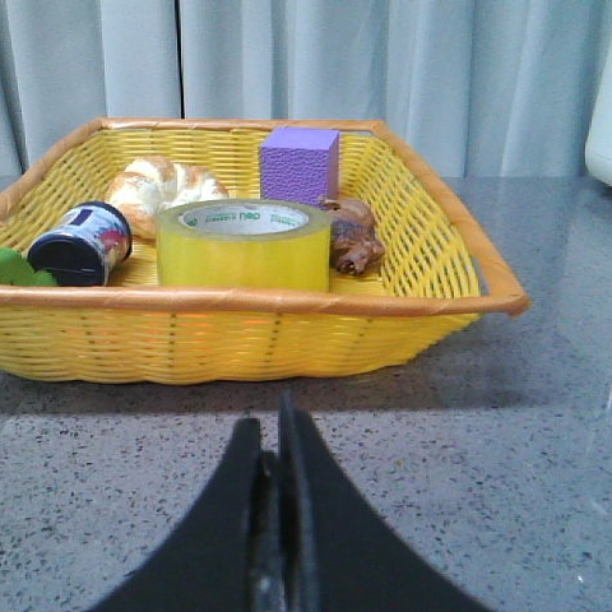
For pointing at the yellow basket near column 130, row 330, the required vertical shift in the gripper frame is down.
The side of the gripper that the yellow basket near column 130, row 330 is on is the left.
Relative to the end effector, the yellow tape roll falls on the left.
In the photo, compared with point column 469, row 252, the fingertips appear lower.
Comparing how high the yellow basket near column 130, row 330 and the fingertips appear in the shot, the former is higher.
